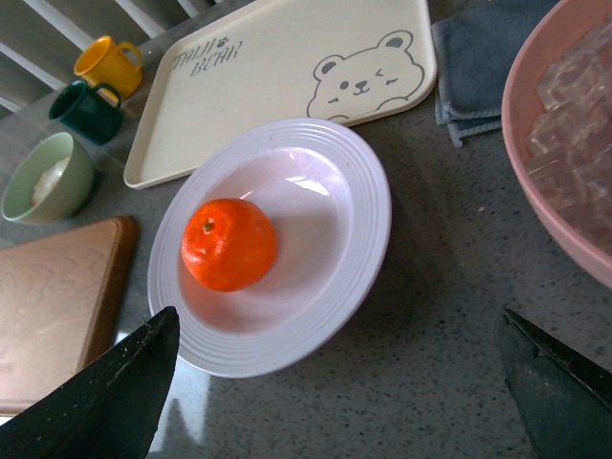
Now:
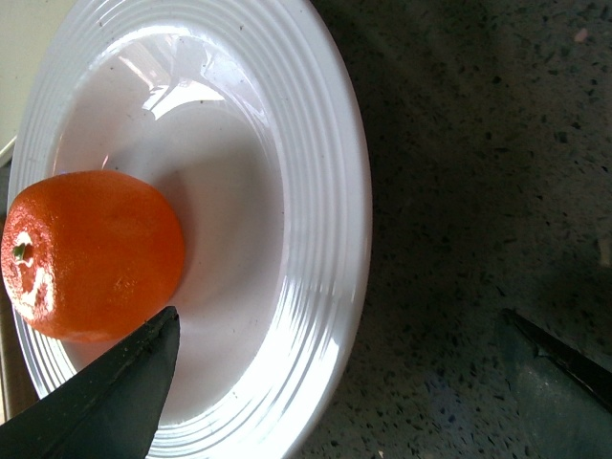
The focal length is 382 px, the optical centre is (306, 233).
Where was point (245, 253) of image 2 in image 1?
[311, 265]
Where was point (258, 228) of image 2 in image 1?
[322, 254]
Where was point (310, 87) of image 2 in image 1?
[373, 195]
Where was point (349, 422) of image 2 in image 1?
[344, 358]
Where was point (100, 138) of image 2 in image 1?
[240, 189]
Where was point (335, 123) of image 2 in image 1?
[380, 211]
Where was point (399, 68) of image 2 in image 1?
[410, 201]
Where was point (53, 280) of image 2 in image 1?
[222, 243]
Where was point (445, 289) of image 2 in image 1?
[407, 298]
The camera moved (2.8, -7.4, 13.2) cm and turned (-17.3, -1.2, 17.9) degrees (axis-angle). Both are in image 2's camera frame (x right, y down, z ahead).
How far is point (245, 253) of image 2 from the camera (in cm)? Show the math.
Match in image 1: (311, 265)
Lens distortion: small
With the camera's turn undone = (311, 265) rotated by (17.3, 1.2, -17.9) degrees = (311, 146)
Disparity in y = 146 − 253 = -107 px
Pixels from centre = 146 − 233 = -87 px
Depth = (focal length × move down − pixels from centre × move ahead) / disparity = (382 × (-7.4) − (-87) × 13.2) / (-107) = (-2826.8 − (-1148.4)) / (-107) = -1678.4 / (-107) = 15.7 cm
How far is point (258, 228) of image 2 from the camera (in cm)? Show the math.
Match in image 1: (322, 254)
Lens distortion: small
With the camera's turn undone = (322, 254) rotated by (17.3, 1.2, -17.9) degrees = (318, 131)
Disparity in y = 131 − 228 = -97 px
Pixels from centre = 131 − 233 = -102 px
Depth = (focal length × move down − pixels from centre × move ahead) / disparity = (382 × (-7.4) − (-102) × 13.2) / (-97) = (-2826.8 − (-1346.4)) / (-97) = -1480.4 / (-97) = 15.3 cm
